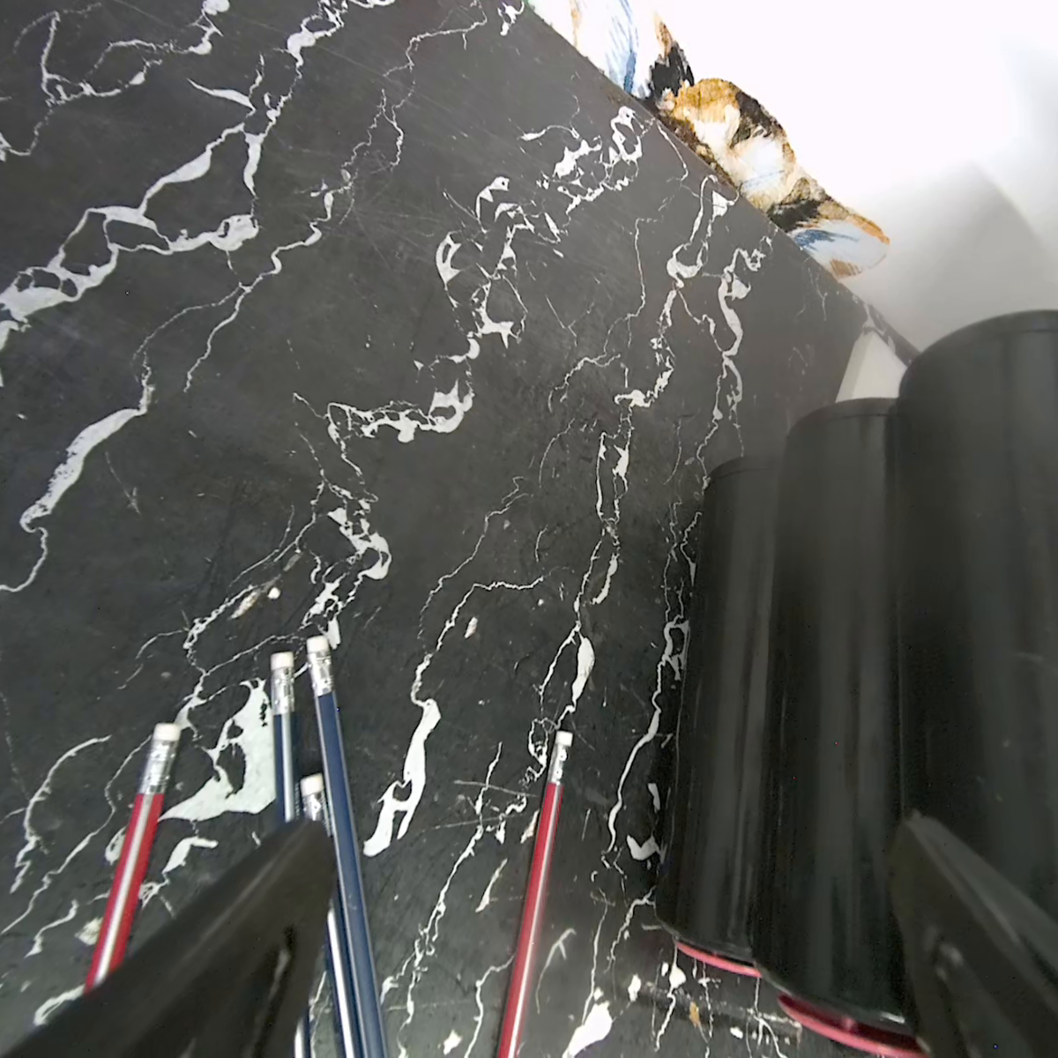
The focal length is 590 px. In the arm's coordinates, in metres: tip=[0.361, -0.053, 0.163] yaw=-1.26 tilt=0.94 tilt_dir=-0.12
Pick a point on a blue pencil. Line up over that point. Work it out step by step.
Blue pencil: pixel (365, 989)
Where the gripper would land: (410, 798)
Offset right in the picture ≈ -0.009 m
Offset up in the picture ≈ -0.054 m
Picture right, in the arm's axes = (cos(yaw), sin(yaw)) = (cos(-1.26), sin(-1.26)) = (0.306, -0.952)
Picture up, in the arm's axes = (-sin(yaw), cos(yaw)) = (0.952, 0.306)
Move = offset right × picture right + offset up × picture up = -0.009 × (0.306, -0.952) + (-0.054) × (0.952, 0.306) = (-0.054, -0.008) m
New position = tip + move = (0.361, -0.053) + (-0.054, -0.008) = (0.307, -0.061) m
Distance to move = √((-0.054)² + (-0.008)²) = 0.055 m
Already lined up (within 0.02 m)? 0.055 ≥ 0.02, so no
